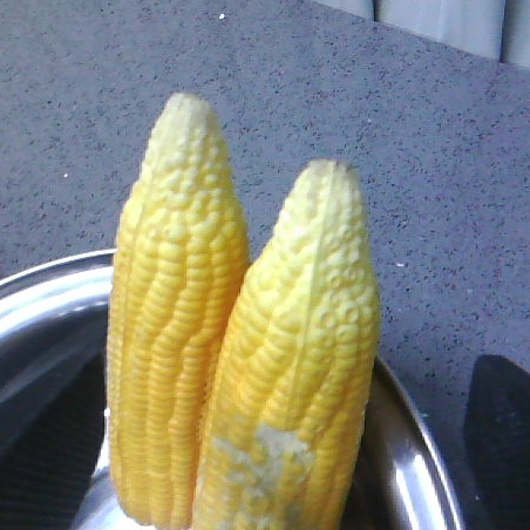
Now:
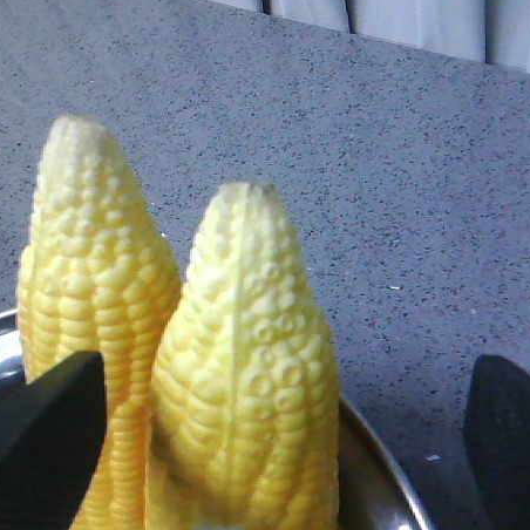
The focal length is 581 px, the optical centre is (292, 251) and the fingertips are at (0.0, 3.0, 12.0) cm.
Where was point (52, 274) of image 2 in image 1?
[156, 223]
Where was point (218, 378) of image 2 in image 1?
[296, 312]
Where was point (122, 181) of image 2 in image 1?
[219, 151]
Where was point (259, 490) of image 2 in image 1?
[314, 404]
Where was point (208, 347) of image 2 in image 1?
[288, 288]
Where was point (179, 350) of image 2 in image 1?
[264, 289]
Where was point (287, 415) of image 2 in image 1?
[344, 346]
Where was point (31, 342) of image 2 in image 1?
[127, 278]
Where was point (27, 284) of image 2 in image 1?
[132, 229]
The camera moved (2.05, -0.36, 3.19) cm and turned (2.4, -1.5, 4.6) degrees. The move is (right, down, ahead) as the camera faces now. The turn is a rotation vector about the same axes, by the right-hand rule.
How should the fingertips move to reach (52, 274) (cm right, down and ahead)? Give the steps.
Same point in image 1: (156, 223)
Lens distortion: small
With the camera's turn undone = (156, 223) rotated by (-2.4, 1.5, -4.6) degrees = (171, 258)
Disparity in x = 171 - 52 = 119 px
Pixels from centre = 171 - 292 = -121 px
Depth = (focal length × move right - pixels from centre × move ahead) / disparity = (581 × 2.05 - (-121) × 3.19) / 119 = (1191.05 - (-385.99)) / 119 = 1577.04 / 119 = 13.3 cm
Right of the camera = (x - centre x) × depth / focal length = (52 - 292) × 13.3 / 581 = -5.5 cm
Down from the camera = (y - centre y) × depth / focal length = (274 - 251) × 13.3 / 581 = 0.5 cm
From the fingertips = (right, down, depth) - fingertips = (-5.5, 0.5, 13.3) - (0.0, 3.0, 12.0) = (-5.5, -2.5, 1.3) cm
Between the fingers? no
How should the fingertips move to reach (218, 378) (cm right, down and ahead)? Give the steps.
Same point in image 1: (296, 312)
Lens distortion: small
With the camera's turn undone = (296, 312) rotated by (-2.4, 1.5, -4.6) degrees = (317, 336)
Disparity in x = 317 - 218 = 99 px
Pixels from centre = 317 - 292 = 25 px
Depth = (focal length × move right - pixels from centre × move ahead) / disparity = (581 × 2.05 - 25 × 3.19) / 99 = (1191.05 - 79.75) / 99 = 1111.3 / 99 = 11.2 cm
Right of the camera = (x - centre x) × depth / focal length = (218 - 292) × 11.2 / 581 = -1.4 cm
Down from the camera = (y - centre y) × depth / focal length = (378 - 251) × 11.2 / 581 = 2.4 cm
From the fingertips = (right, down, depth) - fingertips = (-1.4, 2.4, 11.2) - (0.0, 3.0, 12.0) = (-1.4, -0.6, -0.8) cm
Between the fingers? yes
